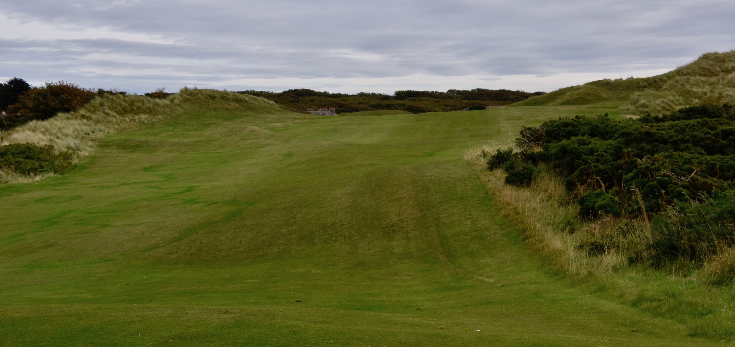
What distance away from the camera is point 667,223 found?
7652 mm

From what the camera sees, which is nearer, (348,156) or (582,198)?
(582,198)

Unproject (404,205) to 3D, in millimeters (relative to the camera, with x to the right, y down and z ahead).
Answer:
(771, 666, 11148)

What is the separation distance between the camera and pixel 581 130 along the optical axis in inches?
518

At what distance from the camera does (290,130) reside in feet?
90.8

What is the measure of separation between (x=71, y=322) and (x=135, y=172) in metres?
16.0

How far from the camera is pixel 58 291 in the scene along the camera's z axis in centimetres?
745

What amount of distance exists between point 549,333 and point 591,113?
22393 millimetres

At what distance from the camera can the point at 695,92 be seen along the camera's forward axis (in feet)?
105

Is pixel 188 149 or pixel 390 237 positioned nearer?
pixel 390 237

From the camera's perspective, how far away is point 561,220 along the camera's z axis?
30.9 feet

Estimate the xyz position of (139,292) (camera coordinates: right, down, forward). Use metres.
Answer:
(-3.12, 1.63, 7.30)

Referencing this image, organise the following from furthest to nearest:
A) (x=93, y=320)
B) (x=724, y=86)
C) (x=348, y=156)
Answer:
(x=724, y=86), (x=348, y=156), (x=93, y=320)

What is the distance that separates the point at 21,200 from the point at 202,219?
696cm

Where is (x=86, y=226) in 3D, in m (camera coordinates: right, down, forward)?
(-6.08, 1.15, 11.54)

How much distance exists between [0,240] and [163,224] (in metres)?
3.10

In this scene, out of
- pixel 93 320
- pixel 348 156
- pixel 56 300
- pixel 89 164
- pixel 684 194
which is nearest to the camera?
pixel 93 320

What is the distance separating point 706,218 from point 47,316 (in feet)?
25.9

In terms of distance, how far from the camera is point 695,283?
619cm

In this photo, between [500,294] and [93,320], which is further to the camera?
[500,294]

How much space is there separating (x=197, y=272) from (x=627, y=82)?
3747 centimetres

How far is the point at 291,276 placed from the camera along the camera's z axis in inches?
326

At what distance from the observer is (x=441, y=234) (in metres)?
9.72
